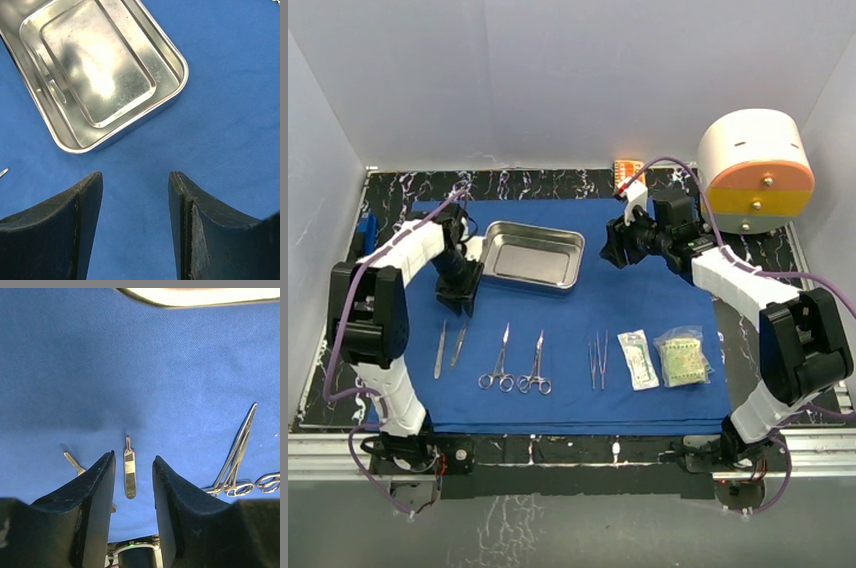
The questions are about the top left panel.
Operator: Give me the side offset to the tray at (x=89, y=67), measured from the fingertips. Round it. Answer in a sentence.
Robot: For the fingers to line up with the tray at (x=89, y=67), the hand should shift 6 centimetres to the left.
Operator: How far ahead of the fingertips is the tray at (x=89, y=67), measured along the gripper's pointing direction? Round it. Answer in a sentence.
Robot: Along where the gripper points, the separation between its tips and the tray at (x=89, y=67) is 19 centimetres.
